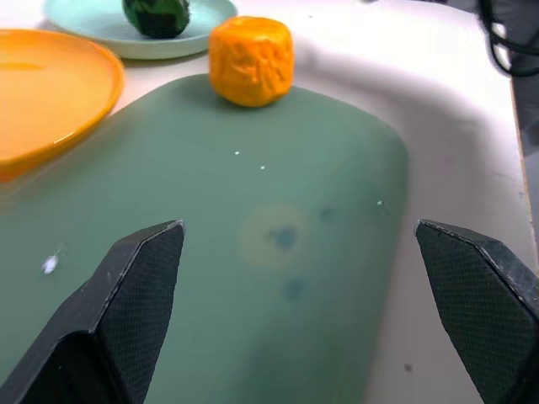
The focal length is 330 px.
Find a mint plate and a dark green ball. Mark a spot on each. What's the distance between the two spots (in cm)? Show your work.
Mint plate: pixel (202, 18), depth: about 39.3 cm
Dark green ball: pixel (157, 15), depth: about 31.4 cm
Difference across the image: about 4.9 cm
Depth difference = 39.3 - 31.4 = 7.9 cm
Distance = sqrt(difference across the image^2 + depth difference^2) = sqrt(4.9^2 + 7.9^2) = 9.3 cm
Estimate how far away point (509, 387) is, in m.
0.062
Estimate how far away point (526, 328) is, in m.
0.058
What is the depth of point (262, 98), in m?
0.260
